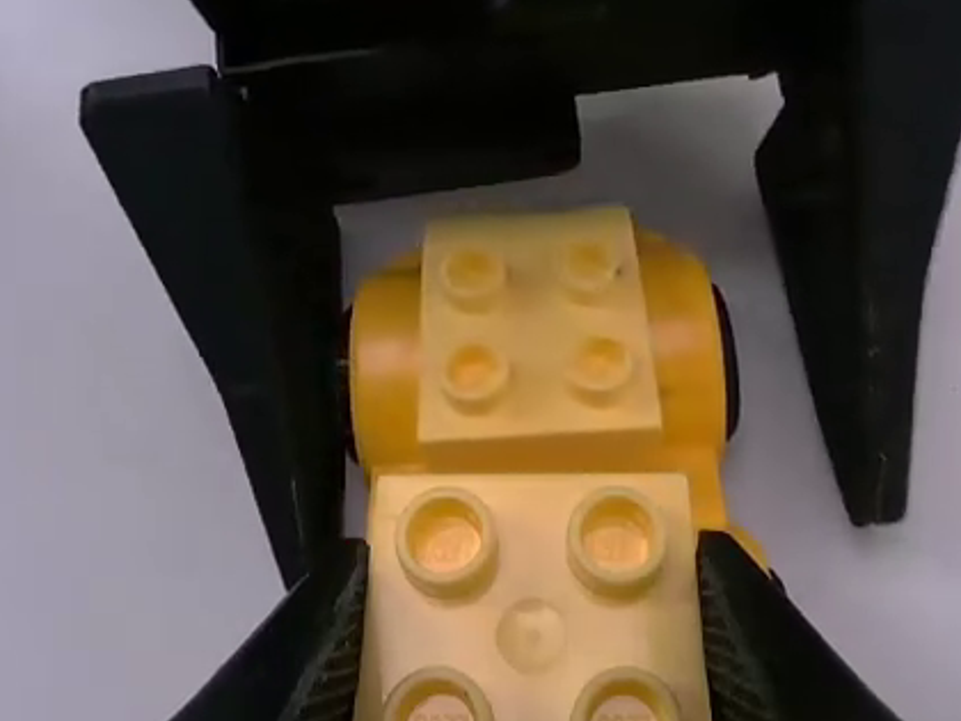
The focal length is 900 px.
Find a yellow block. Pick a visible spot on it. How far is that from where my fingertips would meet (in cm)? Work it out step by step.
Where the fingertips would meet: pixel (538, 587), depth ≈ 9.5 cm
Yellow block: pixel (531, 664), depth ≈ 8.4 cm
Forward = object depth - fingertip depth = 8.4 - 9.5 = -1.1 cm
Right of the fingertips ≈ -0.1 cm
Down from the fingertips ≈ 0.3 cm
Straight-line distance = √(forward² + right² + down²) = √((-1.1)² + (-0.1)² + 0.3²) = 1.1 cm
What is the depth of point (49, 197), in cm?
20.1
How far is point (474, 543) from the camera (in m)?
0.091
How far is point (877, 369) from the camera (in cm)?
12.9
